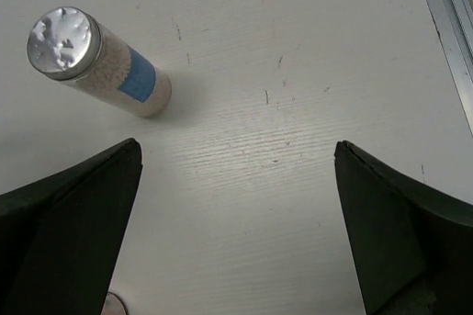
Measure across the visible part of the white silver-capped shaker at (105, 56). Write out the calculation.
Real size ≈ 5.4 cm
Endpoints: (84, 92), (117, 36)
Size in pixels = √((117 - 84)² + (92 - 36)²) = 65 px
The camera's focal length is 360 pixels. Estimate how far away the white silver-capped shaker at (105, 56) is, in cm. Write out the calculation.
Depth = focal length · real size / size in pixels = 360 · 5.4 / 65 = 29.9 cm
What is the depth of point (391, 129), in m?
0.356
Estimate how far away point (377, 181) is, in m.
0.100
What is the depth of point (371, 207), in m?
0.105
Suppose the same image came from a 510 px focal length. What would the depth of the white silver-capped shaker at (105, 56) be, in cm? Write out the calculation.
Depth = focal length · real size / size in pixels = 510 · 5.4 / 65 = 42.4 cm
